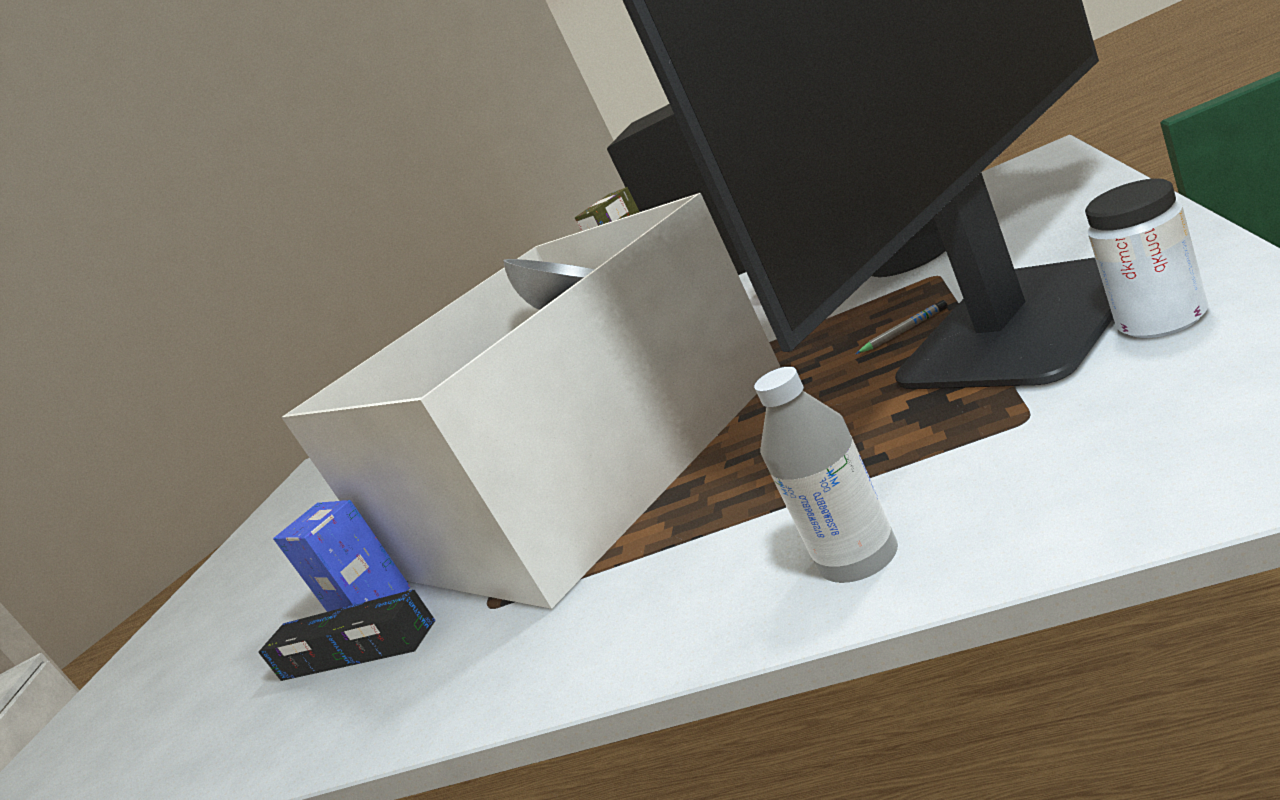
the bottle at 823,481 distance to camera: 23.2 inches.
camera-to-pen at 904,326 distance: 36.8 inches.
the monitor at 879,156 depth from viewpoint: 27.2 inches.
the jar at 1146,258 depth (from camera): 26.8 inches.
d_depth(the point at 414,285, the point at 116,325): 45.8 inches.
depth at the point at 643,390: 34.1 inches.
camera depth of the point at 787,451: 23.2 inches.
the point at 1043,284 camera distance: 34.0 inches.
